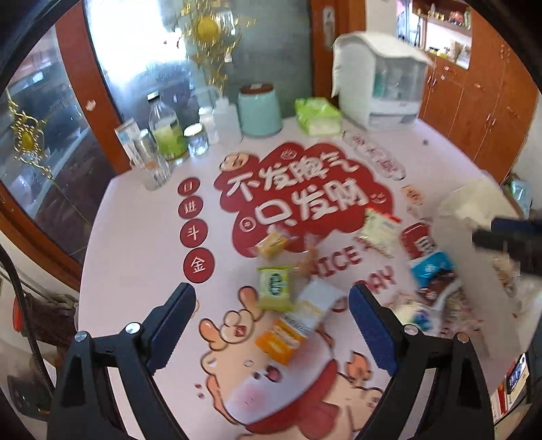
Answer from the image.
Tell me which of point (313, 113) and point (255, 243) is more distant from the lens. point (313, 113)
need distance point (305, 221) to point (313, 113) 307 millimetres
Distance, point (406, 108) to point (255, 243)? 568 millimetres
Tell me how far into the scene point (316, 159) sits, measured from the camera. 441 millimetres
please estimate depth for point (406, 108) 428 millimetres
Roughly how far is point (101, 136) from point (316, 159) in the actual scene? 594 millimetres
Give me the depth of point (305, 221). 345 millimetres
